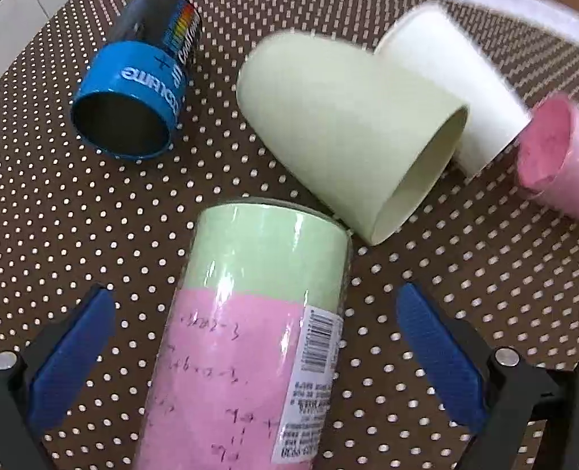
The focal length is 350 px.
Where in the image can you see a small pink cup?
[572,165]

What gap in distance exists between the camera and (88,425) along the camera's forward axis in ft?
0.50

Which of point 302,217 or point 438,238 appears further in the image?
point 438,238

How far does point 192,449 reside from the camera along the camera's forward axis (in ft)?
0.31

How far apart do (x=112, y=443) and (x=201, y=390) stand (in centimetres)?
10.5

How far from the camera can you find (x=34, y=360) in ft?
0.22

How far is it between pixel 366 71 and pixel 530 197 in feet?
0.44

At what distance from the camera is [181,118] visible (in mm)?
225

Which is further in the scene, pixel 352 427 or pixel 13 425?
pixel 352 427

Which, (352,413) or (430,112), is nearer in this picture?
(430,112)

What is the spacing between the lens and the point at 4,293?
0.18 meters

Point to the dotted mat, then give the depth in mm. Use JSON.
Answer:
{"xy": [25, 199], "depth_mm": 207}

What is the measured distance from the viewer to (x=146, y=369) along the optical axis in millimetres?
166

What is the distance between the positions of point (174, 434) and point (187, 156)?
0.17m

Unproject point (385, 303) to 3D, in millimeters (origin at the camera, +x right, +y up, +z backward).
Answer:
(50, -36, -176)

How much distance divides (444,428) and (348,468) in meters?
0.05

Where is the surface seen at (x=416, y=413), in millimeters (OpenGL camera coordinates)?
(65, -92, -154)

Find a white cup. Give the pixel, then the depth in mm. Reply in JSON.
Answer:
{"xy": [453, 75], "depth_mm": 157}

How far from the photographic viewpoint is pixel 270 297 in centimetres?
11.4

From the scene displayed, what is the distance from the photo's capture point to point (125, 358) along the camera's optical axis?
16.8 centimetres

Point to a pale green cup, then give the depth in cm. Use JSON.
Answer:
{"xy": [345, 132], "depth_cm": 13.4}
